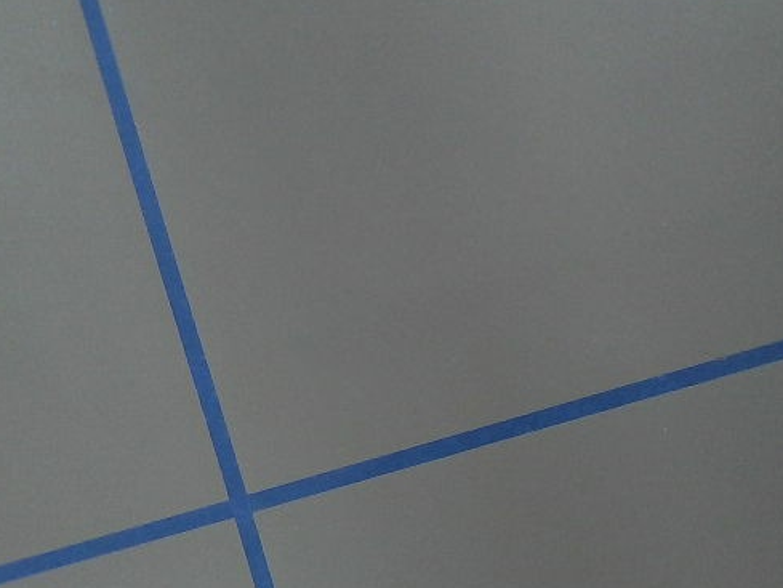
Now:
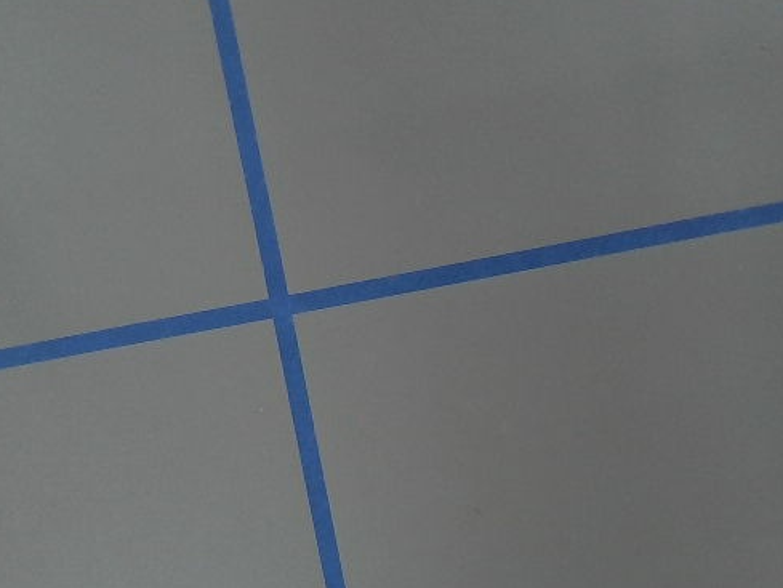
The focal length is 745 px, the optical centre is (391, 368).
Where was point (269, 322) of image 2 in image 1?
[231, 522]
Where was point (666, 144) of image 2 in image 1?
[586, 321]
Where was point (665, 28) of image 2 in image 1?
[572, 214]
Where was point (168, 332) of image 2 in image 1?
[139, 540]
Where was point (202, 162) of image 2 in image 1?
[156, 381]
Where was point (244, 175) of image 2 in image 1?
[196, 389]
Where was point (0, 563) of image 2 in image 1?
out of view
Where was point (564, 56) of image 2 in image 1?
[481, 250]
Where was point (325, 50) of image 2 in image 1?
[260, 268]
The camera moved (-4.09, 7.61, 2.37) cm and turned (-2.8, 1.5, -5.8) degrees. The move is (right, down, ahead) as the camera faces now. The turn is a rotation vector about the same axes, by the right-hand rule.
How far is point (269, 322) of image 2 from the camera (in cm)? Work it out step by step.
Same point in image 1: (231, 522)
Lens distortion: small
With the camera's turn undone = (231, 522) rotated by (2.8, -1.5, 5.8) degrees = (199, 467)
Parallax in y = 467 - 322 = 145 px
Pixels from centre = 467 - 368 = 99 px
Depth = (focal length × move down - pixels from centre × move ahead) / parallax = (745 × 7.61 - 99 × 2.37) / 145 = (5669.45 - 234.63) / 145 = 5434.82 / 145 = 37.5 cm
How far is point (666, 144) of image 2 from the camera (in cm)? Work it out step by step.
Same point in image 1: (586, 321)
Lens distortion: small
With the camera's turn undone = (586, 321) rotated by (2.8, -1.5, 5.8) degrees = (572, 304)
Parallax in y = 304 - 144 = 160 px
Pixels from centre = 304 - 368 = -64 px
Depth = (focal length × move down - pixels from centre × move ahead) / parallax = (745 × 7.61 - (-64) × 2.37) / 160 = (5669.45 - (-151.68)) / 160 = 5821.13 / 160 = 36.4 cm
